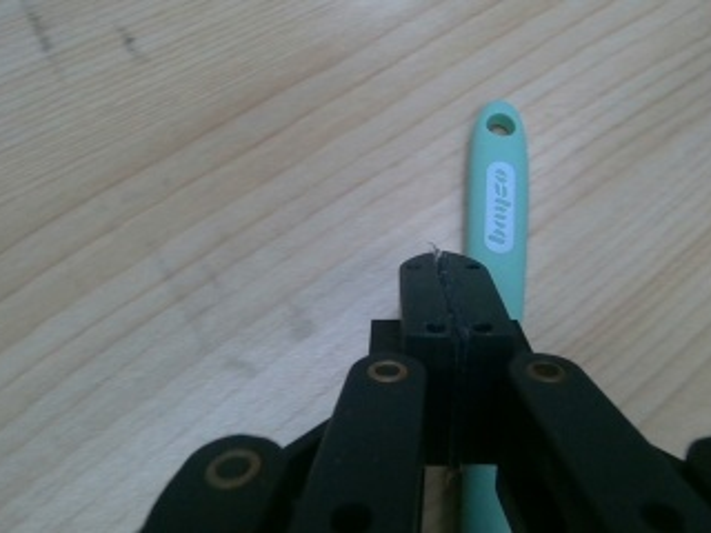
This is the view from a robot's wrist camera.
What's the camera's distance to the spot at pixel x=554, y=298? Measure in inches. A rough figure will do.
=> 4 inches
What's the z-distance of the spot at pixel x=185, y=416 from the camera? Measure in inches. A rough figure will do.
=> 4 inches
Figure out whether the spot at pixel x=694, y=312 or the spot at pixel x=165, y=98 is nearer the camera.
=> the spot at pixel x=694, y=312
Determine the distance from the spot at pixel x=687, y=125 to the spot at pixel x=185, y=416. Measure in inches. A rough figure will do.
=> 6 inches
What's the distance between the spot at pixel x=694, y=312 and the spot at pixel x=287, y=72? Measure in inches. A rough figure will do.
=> 5 inches
